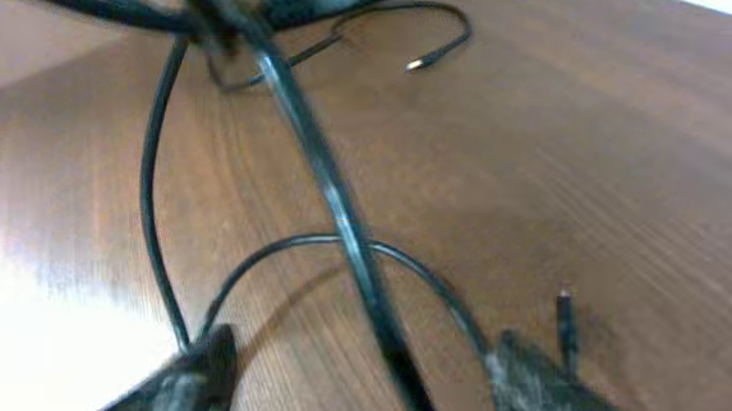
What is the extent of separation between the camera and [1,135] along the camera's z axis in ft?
1.486

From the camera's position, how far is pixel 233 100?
407 mm

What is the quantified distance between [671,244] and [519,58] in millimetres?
209

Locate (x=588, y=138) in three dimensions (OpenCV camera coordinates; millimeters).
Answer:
(152, -46, 280)

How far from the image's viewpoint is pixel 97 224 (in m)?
0.320

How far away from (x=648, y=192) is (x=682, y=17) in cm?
21.8

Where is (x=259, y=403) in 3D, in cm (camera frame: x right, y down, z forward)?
(-5.2, 9.8, 20.4)

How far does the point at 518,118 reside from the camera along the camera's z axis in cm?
30.8

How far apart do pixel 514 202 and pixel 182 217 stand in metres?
0.233

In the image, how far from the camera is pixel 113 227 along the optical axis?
31.3cm

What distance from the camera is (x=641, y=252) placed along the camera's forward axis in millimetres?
218

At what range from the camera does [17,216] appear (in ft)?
1.139

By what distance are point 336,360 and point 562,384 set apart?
159 mm

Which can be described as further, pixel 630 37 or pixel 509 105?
pixel 630 37

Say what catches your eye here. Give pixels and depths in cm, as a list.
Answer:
- small metal-tipped plug (562,318): 20.3 cm

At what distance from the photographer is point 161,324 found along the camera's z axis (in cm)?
24.6

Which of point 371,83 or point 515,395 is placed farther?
point 371,83

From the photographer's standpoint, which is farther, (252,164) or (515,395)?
(252,164)
